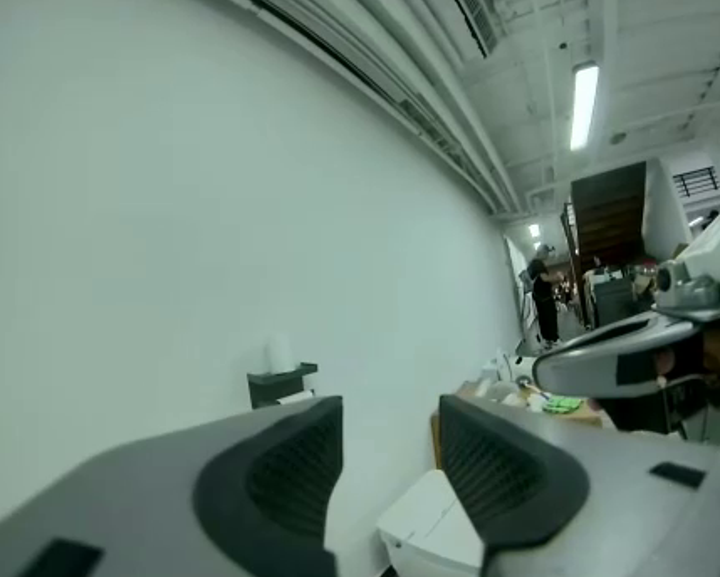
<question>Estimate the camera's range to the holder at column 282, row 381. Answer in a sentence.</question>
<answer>The distance from the camera to the holder at column 282, row 381 is 63 centimeters.</answer>
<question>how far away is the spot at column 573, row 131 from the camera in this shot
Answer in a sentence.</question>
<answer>The estimated depth of the spot at column 573, row 131 from the camera is 147 centimeters.</answer>
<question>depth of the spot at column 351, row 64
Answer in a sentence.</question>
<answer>The spot at column 351, row 64 appears at a camera distance of 111 centimeters.</answer>
